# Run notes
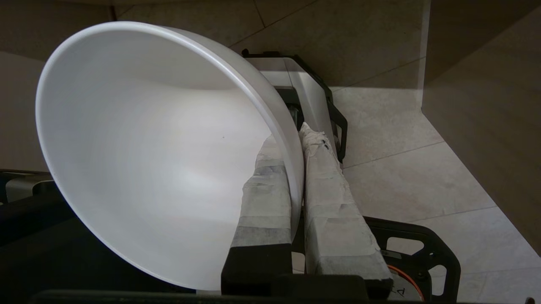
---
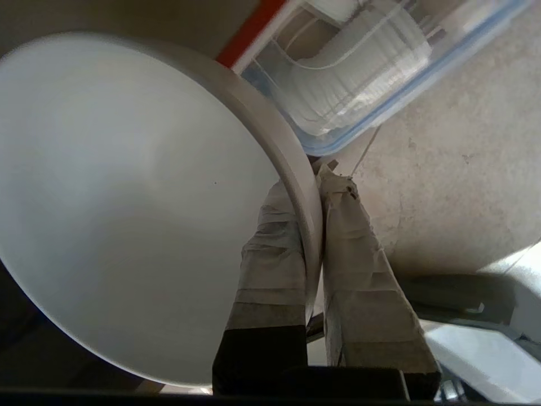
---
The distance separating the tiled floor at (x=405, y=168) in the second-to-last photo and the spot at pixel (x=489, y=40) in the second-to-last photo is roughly 0.712 metres.
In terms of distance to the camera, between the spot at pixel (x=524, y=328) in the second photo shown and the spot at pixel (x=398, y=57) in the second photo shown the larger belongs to the spot at pixel (x=524, y=328) in the second photo shown.
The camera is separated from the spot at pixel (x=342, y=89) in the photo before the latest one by 1.063 metres.
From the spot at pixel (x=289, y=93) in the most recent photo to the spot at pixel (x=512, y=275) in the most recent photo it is 0.556 metres.
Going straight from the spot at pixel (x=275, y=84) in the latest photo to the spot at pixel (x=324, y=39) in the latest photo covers 0.063 metres.
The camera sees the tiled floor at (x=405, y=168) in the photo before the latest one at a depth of 1.124 metres.
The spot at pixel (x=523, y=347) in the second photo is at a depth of 0.463 metres.
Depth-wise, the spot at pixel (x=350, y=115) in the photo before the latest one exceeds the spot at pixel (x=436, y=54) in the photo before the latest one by 0.290 metres.
